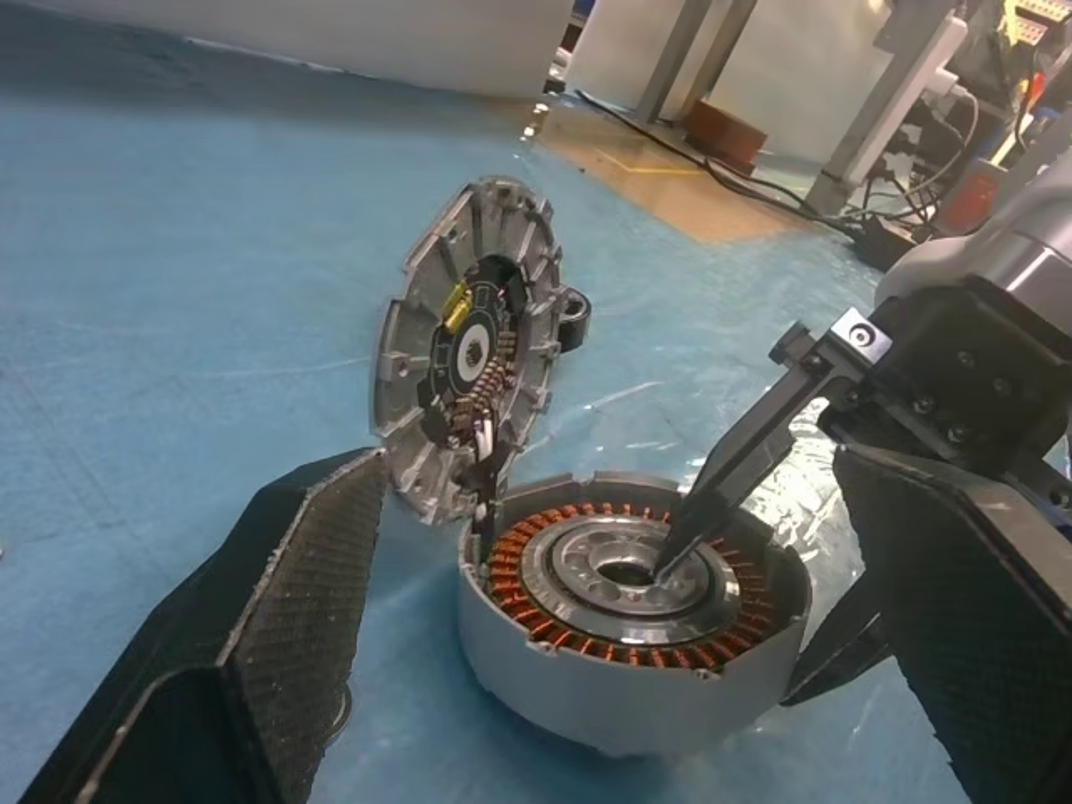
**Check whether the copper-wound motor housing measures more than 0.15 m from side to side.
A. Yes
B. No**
B

